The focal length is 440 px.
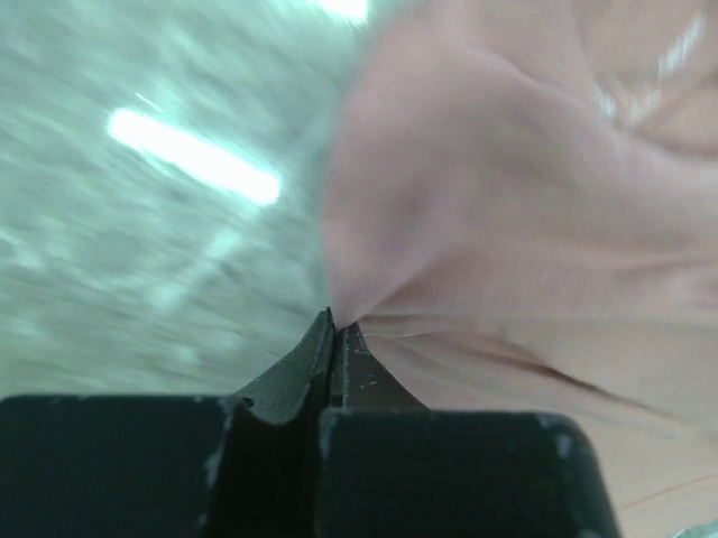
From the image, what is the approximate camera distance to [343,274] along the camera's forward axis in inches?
6.35

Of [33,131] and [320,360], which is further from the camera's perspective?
[33,131]

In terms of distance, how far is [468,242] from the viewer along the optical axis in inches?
6.20

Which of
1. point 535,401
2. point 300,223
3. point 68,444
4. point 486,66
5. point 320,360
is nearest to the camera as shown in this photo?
point 68,444

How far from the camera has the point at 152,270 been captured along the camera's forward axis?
6.23 inches

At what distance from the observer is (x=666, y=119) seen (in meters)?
0.144

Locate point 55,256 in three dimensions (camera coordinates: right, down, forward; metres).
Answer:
(-0.107, -0.006, 0.155)

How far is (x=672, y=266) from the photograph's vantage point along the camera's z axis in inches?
6.48

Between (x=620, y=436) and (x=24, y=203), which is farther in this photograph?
(x=620, y=436)

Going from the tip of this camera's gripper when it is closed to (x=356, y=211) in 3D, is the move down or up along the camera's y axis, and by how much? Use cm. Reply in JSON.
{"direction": "up", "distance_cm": 3.9}

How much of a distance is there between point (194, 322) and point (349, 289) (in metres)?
0.061

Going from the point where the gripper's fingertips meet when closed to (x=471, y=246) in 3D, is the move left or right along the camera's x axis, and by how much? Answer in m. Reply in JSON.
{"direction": "right", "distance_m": 0.047}

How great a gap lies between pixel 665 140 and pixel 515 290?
70mm

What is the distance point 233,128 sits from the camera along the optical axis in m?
0.140

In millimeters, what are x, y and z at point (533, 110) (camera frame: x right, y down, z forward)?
(55, -51, 137)

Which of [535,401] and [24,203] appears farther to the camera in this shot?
[535,401]

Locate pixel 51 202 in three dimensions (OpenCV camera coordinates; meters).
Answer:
(-0.104, -0.024, 0.147)

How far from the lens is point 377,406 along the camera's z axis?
0.249ft

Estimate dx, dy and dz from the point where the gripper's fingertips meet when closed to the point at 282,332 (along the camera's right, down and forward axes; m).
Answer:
(-0.023, 0.006, 0.021)

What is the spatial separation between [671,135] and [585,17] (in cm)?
5.1

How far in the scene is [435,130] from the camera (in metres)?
0.142

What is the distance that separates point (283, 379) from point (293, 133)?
0.085 m

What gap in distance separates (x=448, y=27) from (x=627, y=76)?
0.060 metres

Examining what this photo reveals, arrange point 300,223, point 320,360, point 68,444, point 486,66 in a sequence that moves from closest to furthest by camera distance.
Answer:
point 68,444 < point 320,360 < point 486,66 < point 300,223

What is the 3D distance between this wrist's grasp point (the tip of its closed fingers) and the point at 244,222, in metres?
0.048

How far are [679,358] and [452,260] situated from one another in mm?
114

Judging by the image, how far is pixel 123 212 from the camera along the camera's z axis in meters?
0.149
